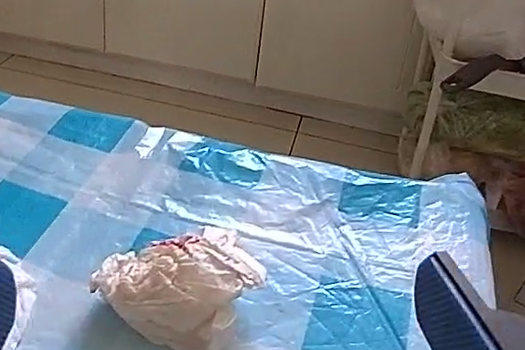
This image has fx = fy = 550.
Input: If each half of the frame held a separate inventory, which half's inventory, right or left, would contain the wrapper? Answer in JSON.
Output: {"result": "left"}
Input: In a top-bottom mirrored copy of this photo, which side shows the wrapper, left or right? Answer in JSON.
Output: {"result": "left"}
